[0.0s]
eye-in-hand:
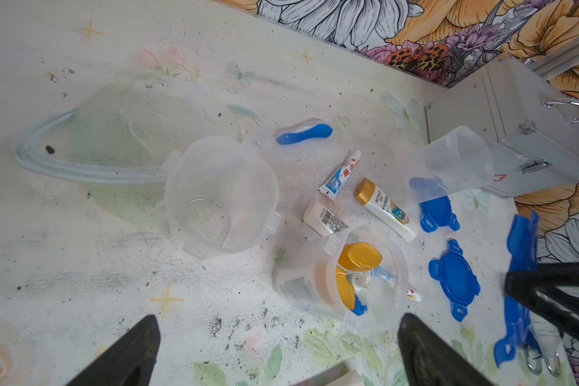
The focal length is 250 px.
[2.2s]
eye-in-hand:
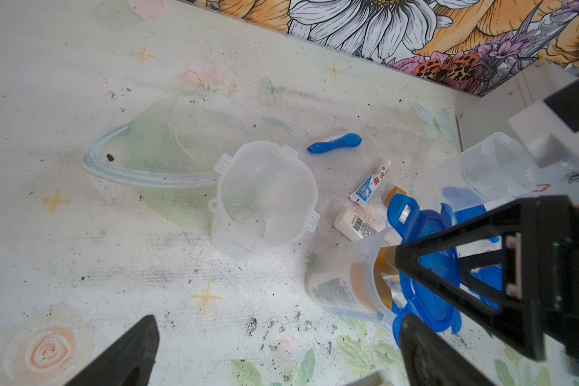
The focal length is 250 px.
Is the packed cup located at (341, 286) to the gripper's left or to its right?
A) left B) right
B
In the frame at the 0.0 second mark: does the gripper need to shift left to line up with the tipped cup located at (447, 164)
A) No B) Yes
A
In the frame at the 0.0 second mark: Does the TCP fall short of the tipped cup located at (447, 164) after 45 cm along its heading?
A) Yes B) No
B
